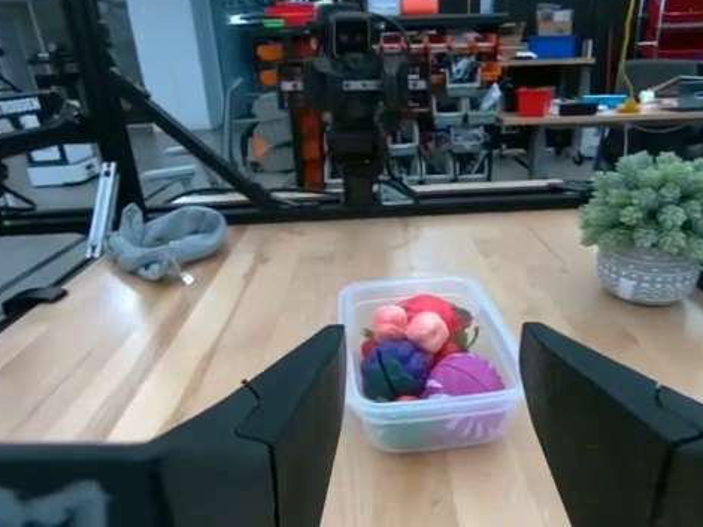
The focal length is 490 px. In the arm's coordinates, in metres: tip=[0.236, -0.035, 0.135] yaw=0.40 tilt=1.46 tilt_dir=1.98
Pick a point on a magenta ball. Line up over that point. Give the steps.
Magenta ball: at (464, 375)
Where the gripper would land: below the picture
Offset right in the picture ≈ 0.031 m
Offset up in the picture ≈ 0.167 m
Picture right, in the arm's axes = (cos(yaw), sin(yaw)) = (cos(0.40), sin(0.40)) = (0.921, 0.389)
Picture up, in the arm's axes = (-sin(yaw), cos(yaw)) = (-0.389, 0.921)
Move = offset right * picture right + offset up * picture up = 0.031 * (0.921, 0.389) + 0.167 * (-0.389, 0.921) = (-0.036, 0.166) m
Goal = tip + move = (0.236, -0.035) + (-0.036, 0.166) = (0.200, 0.131) m
Length of the move = sqrt((-0.036)^2 + 0.166^2) = 0.170 m
Lined up to begin with (within 0.02 m)? 0.170 >= 0.02, so no
